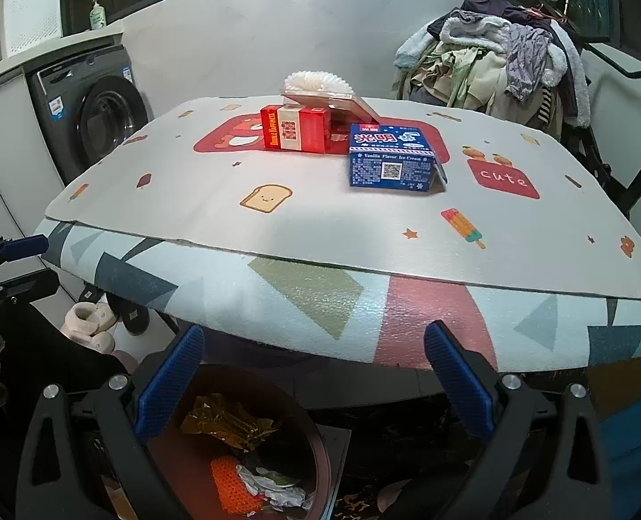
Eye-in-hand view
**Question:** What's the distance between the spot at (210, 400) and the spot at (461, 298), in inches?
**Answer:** 13.8 in.

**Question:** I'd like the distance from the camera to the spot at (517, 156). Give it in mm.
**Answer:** 332 mm.

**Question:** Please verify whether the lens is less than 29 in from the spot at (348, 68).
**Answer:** No.

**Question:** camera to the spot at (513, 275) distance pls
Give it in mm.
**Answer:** 181 mm.

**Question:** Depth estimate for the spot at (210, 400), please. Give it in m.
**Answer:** 0.338 m.

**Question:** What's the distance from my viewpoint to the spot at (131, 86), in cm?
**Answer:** 84.2 cm.

